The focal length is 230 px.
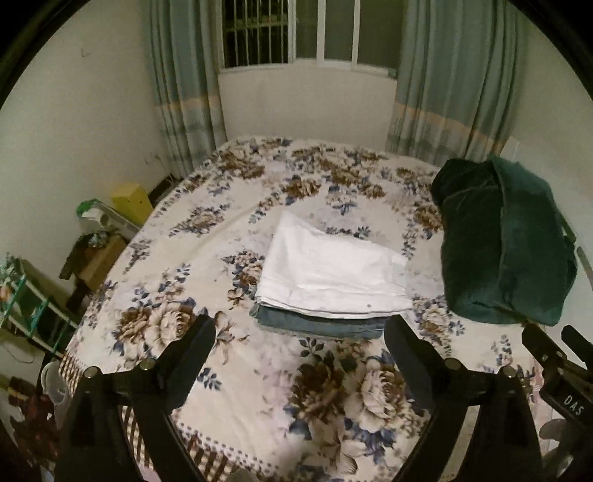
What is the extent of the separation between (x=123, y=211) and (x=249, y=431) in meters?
1.62

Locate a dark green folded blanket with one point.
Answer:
(504,245)

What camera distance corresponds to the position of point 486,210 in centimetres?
59.1

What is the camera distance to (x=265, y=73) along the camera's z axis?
1.24 m

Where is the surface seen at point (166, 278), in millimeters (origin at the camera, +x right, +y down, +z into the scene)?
(-428, 88, 652)

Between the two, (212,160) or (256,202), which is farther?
(212,160)

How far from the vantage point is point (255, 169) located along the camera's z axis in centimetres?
107.0

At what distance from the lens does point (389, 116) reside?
126.5 cm

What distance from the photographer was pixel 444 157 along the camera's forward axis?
1.30 metres

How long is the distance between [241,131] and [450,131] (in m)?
1.57

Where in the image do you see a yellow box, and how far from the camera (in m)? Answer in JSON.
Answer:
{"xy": [131, 198], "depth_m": 1.242}

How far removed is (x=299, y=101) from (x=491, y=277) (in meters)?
1.52

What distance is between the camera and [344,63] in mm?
1176

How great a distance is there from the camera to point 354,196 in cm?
93.3

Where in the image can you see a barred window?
(259, 33)

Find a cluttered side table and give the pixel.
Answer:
(96, 245)

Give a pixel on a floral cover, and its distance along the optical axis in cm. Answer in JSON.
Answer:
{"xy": [193, 260], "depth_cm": 70.2}

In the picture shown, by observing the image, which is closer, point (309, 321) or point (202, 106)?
point (309, 321)

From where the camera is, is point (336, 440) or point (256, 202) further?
point (256, 202)

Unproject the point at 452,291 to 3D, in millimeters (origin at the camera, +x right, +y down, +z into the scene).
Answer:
(484, 128, 592)

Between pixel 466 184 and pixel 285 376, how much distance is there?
0.91 meters

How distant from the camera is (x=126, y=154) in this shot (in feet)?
4.35
